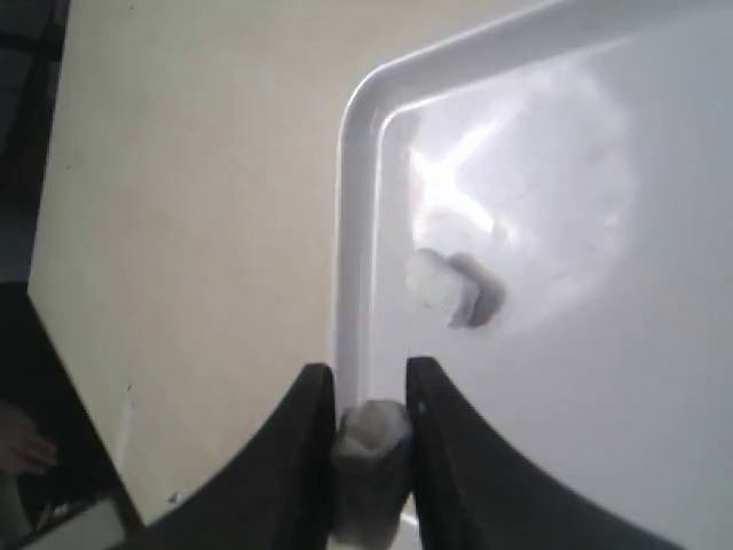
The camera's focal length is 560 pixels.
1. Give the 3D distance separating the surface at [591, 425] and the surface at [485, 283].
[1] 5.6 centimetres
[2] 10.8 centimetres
1
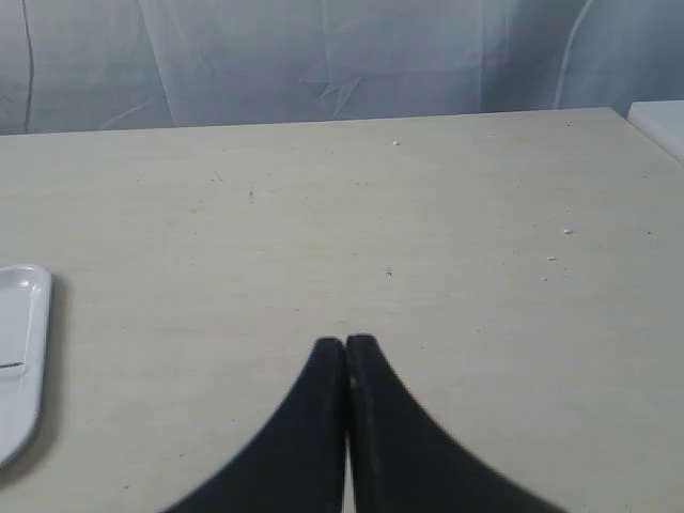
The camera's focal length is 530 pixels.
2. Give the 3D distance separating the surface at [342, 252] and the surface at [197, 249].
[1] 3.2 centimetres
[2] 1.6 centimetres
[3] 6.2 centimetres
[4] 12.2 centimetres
4
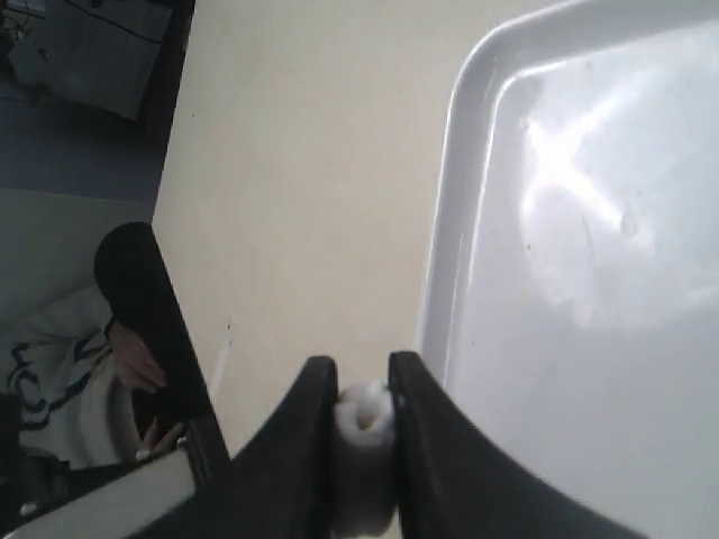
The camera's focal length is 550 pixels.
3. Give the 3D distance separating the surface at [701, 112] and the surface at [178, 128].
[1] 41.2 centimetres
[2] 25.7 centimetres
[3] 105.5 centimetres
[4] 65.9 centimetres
4
